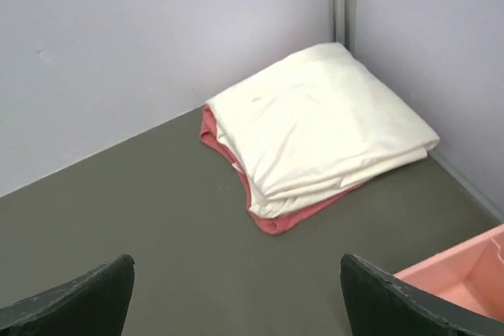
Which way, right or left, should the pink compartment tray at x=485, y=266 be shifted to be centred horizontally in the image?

left

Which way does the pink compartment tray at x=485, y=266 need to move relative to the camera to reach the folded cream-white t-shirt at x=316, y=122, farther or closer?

farther

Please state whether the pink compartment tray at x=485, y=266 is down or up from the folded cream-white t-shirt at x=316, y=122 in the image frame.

down

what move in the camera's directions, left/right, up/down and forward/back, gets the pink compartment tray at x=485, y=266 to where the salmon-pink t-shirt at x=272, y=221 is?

left by 178 millimeters, up by 37 millimeters, forward by 118 millimeters

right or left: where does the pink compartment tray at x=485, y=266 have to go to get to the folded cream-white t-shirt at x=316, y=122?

left

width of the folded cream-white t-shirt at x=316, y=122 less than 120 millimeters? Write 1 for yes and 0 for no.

0

